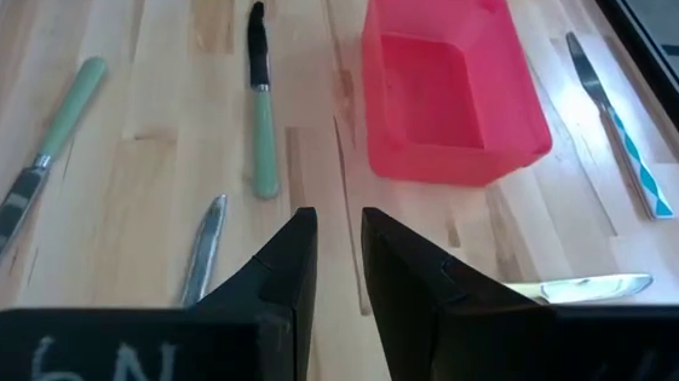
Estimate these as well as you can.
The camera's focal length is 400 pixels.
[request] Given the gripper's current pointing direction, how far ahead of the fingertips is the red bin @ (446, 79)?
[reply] The red bin @ (446, 79) is 296 mm ahead.
